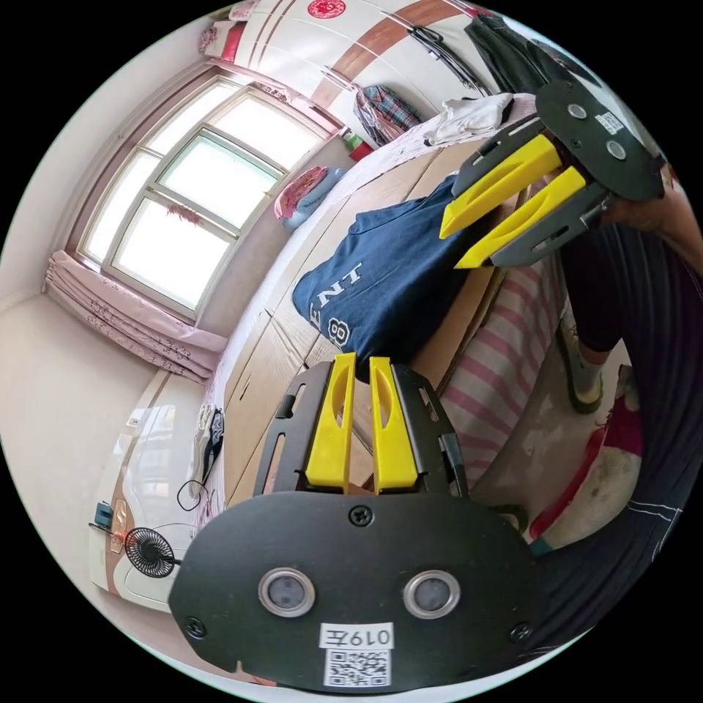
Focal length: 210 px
Q: Give me the depth of point (407, 329). Measure in meters. Format: JSON
A: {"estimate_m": 0.25}
Q: Checking: how far is point (232, 293) from my camera right now in meters? Format: JSON
A: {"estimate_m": 2.23}
Q: What's the distance from my viewpoint to point (223, 315) in meters? Format: JSON
A: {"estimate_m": 2.25}
Q: In this photo, does point (258, 329) lie less than 0.72m from the point the shot was taken from? Format: JSON
A: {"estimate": false}
Q: distance camera point (272, 187)
Measure in meters. Format: JSON
A: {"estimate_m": 2.07}
